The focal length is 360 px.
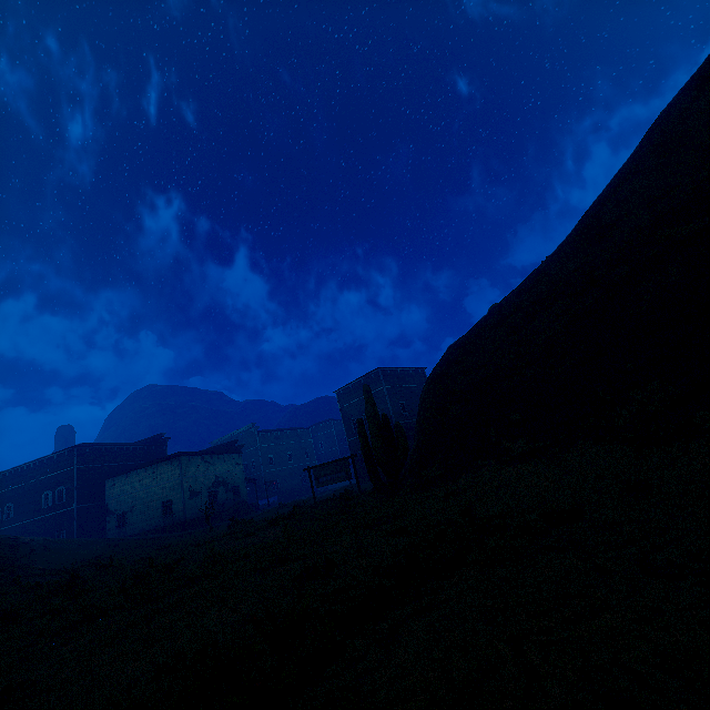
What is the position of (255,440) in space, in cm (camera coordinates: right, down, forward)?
(-1603, 1388, 5731)

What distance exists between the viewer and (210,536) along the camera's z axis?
18.3m

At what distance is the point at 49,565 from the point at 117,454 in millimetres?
26131

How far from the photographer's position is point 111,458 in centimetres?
4103

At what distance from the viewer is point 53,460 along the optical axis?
1511 inches

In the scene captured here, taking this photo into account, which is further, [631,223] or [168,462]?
[168,462]

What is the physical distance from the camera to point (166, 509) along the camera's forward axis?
36938 mm

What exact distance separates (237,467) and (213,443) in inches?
943

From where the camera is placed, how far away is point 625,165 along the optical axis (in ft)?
43.3

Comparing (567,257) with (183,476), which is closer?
(567,257)

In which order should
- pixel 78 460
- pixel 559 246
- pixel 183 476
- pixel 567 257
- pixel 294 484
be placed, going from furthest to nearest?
1. pixel 294 484
2. pixel 78 460
3. pixel 183 476
4. pixel 559 246
5. pixel 567 257

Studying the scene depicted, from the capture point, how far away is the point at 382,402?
38188mm

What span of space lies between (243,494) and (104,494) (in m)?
14.6

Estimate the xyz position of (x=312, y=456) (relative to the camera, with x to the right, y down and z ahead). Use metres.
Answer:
(-7.77, 18.46, 64.56)

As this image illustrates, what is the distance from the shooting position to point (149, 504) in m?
35.6

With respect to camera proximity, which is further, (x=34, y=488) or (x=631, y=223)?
(x=34, y=488)

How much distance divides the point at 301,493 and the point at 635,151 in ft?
194

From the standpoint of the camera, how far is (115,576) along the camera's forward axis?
1073cm

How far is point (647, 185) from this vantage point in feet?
39.2

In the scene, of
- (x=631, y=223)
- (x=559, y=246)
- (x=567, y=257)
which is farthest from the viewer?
(x=559, y=246)

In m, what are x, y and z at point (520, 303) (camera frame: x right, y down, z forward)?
(6.61, -2.06, 14.15)

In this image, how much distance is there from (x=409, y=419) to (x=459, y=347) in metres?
24.1

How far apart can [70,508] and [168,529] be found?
11.0 metres
